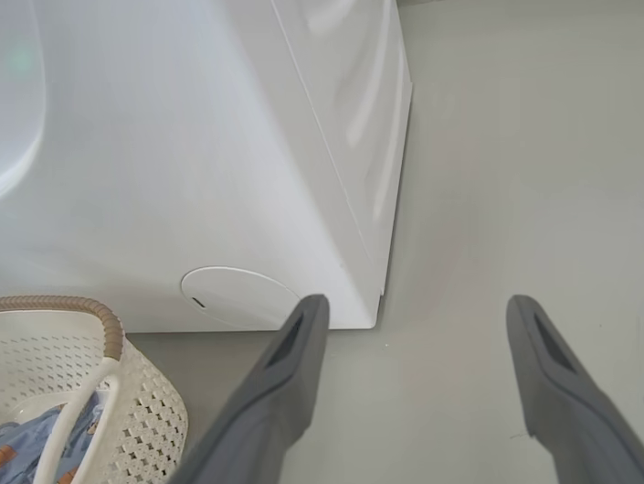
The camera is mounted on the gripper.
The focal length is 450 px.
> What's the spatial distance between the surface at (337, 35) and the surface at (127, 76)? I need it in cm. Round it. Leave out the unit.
17
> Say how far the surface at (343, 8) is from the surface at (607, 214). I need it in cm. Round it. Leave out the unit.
33
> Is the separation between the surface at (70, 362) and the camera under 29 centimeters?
No.
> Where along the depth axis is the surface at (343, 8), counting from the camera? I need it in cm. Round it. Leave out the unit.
36
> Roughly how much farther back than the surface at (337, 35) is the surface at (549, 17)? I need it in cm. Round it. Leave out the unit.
34
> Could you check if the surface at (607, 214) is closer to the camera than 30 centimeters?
No.
